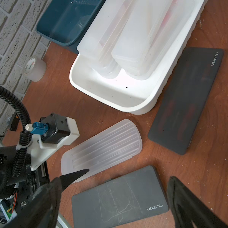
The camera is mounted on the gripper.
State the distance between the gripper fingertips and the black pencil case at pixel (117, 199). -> 16.9 cm.
